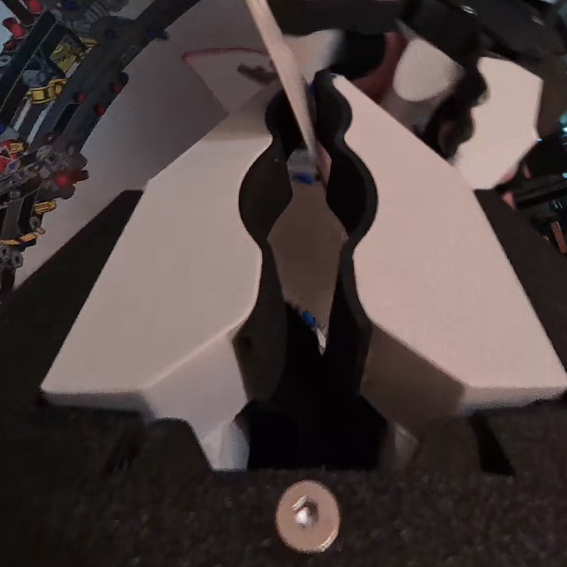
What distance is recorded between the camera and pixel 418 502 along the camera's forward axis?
0.188 ft

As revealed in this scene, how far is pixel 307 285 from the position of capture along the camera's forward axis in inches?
13.77

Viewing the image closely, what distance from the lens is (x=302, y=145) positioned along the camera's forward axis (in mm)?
123

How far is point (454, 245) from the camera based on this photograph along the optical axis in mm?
85

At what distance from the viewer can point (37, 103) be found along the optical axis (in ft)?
0.627

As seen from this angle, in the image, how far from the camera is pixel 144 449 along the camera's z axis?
0.219 feet

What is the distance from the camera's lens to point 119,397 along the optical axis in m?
0.071

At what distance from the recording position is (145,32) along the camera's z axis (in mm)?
162

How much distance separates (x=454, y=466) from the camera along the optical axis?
6.2cm
